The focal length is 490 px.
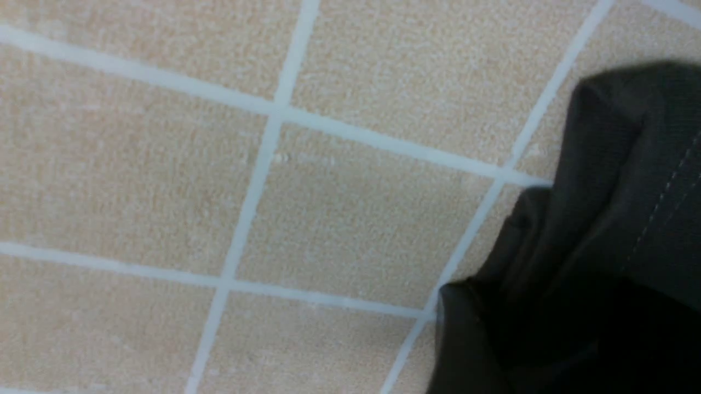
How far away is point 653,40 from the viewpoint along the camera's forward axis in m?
0.091

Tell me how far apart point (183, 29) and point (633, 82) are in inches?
3.09

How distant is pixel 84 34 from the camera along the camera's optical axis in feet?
0.239

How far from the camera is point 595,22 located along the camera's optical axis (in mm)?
87

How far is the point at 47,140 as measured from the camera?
0.080 metres

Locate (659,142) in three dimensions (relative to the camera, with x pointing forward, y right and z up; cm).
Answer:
(9.2, 5.7, 1.1)

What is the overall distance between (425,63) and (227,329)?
0.070 metres

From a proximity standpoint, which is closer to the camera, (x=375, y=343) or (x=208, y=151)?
(x=208, y=151)

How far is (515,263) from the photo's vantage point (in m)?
0.110

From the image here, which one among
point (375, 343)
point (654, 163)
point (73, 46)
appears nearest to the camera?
point (73, 46)

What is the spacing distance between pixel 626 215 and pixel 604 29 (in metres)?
0.037

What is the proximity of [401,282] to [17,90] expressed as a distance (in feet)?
0.262

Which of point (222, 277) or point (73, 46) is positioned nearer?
point (73, 46)

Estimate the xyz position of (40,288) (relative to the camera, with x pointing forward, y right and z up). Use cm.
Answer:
(9.5, -5.9, -1.6)

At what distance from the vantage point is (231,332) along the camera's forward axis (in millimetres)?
110

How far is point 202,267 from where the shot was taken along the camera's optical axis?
9.9 cm

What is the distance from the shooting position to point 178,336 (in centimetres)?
10.8

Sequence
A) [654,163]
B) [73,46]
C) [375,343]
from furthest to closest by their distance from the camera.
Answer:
[375,343] > [654,163] > [73,46]

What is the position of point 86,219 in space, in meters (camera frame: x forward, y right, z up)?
(0.089, -0.047, -0.003)

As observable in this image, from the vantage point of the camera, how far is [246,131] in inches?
3.37

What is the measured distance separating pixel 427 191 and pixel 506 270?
2.9 cm

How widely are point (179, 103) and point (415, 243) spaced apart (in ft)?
0.180

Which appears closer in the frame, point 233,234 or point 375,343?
point 233,234
